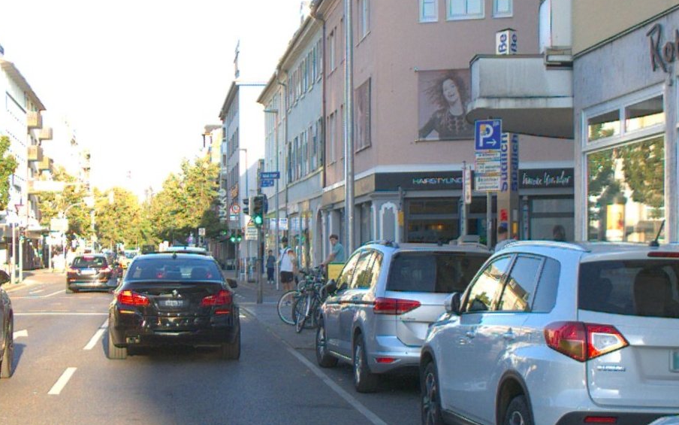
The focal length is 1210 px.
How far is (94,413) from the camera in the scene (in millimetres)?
11305

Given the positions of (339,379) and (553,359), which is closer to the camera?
(553,359)

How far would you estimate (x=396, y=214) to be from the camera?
38.6 metres

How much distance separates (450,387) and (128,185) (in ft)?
219

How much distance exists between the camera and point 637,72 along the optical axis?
58.2 feet

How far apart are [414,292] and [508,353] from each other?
16.7 feet

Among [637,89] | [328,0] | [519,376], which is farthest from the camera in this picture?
[328,0]

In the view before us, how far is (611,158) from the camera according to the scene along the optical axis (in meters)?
20.0

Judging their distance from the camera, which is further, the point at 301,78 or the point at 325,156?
the point at 301,78

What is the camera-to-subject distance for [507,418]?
8.13 m

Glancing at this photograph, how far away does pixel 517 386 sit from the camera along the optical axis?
8.05 m

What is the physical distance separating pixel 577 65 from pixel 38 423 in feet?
40.4

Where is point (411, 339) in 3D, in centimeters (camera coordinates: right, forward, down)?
(77, 1312, 130)

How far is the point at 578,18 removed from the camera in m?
20.2

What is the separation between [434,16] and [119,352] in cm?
2421

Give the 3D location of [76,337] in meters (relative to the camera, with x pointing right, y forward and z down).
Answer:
(-4.65, 21.12, 2.11)

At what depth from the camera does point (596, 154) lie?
19.8 m

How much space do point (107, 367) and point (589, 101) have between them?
8.75 metres

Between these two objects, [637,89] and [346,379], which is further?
[637,89]

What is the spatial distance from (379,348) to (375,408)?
112 centimetres

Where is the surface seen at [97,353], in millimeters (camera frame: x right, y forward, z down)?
(-3639, 17979, 2018)

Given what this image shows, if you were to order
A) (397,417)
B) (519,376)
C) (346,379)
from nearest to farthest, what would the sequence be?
(519,376), (397,417), (346,379)

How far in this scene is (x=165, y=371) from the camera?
605 inches
